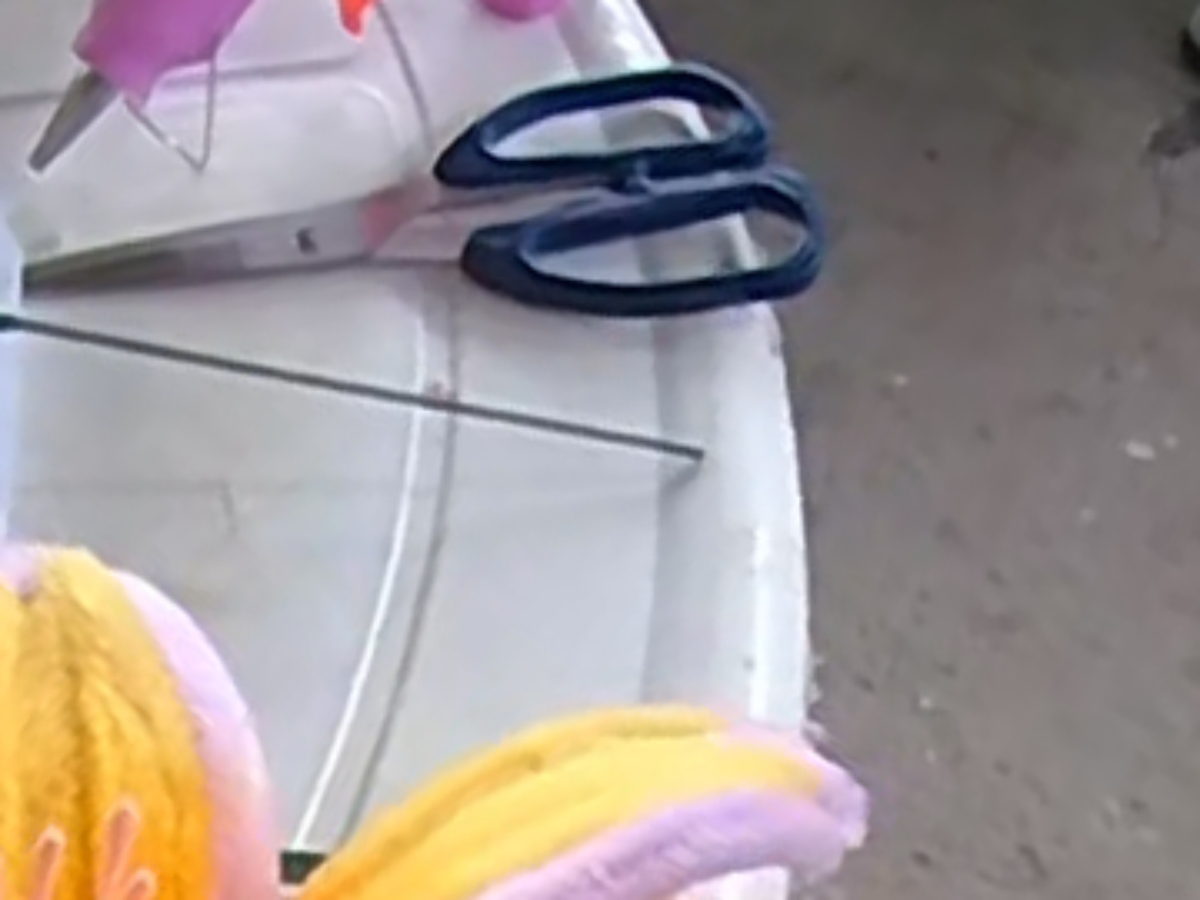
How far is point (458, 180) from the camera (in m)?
0.415
